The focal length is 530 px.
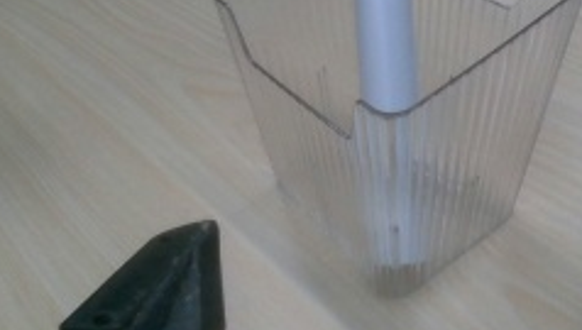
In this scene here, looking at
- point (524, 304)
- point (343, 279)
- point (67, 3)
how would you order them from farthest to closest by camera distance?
1. point (67, 3)
2. point (343, 279)
3. point (524, 304)

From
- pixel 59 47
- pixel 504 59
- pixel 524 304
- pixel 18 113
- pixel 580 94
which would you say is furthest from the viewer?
pixel 59 47

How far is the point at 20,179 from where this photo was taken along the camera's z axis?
320 mm

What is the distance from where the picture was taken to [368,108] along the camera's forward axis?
0.155 metres

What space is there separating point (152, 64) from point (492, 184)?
0.856ft

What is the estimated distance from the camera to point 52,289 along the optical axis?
0.260m

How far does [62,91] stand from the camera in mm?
379

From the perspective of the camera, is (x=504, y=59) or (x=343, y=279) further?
(x=343, y=279)

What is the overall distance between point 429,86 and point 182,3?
0.254 metres

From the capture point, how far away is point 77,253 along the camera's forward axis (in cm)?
27.4

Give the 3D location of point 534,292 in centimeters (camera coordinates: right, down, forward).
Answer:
(10.6, 5.5, 21.6)

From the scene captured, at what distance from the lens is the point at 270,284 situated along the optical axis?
0.242 meters

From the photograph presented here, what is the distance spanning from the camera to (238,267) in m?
0.252

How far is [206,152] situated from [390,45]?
0.479 feet

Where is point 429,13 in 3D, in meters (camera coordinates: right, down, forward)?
(0.063, -0.069, 0.243)

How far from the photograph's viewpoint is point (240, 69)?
0.748ft

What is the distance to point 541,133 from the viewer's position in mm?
284

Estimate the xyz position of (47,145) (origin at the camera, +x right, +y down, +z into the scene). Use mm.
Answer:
(-143, -10, 340)

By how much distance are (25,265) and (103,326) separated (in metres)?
0.235

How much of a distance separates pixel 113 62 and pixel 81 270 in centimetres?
18.0

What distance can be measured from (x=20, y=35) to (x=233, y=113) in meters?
0.211

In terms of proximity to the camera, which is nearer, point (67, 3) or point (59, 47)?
point (59, 47)

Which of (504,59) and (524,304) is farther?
(524,304)
